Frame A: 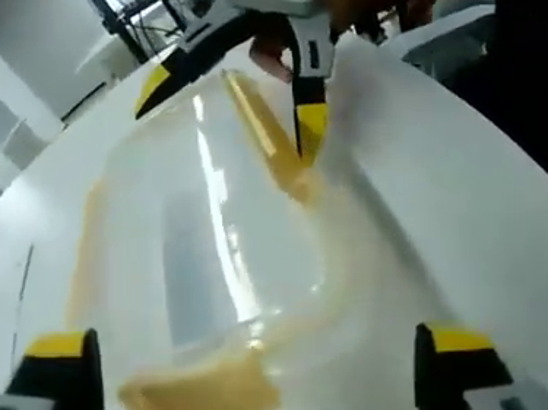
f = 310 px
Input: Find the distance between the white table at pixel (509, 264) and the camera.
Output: It's roughly 12.5 cm from the lens.
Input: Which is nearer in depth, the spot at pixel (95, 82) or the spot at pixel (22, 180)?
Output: The spot at pixel (22, 180) is closer.
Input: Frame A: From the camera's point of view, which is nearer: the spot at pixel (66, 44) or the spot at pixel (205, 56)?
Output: The spot at pixel (205, 56) is closer to the camera.
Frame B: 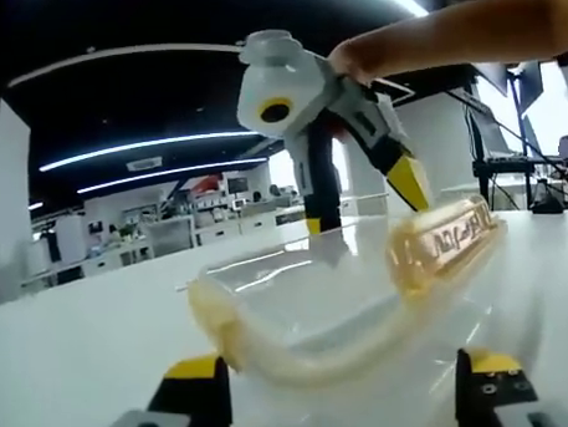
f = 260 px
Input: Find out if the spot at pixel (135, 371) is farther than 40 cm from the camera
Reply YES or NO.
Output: NO
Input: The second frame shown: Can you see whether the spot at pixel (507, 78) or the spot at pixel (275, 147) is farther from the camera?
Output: That's the spot at pixel (275, 147).
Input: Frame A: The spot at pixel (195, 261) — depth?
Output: Close to 21.9 cm.
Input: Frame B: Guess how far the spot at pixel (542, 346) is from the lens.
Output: Looks like 8.1 cm.
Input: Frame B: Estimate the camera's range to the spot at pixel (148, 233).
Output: Maybe 197.2 cm.
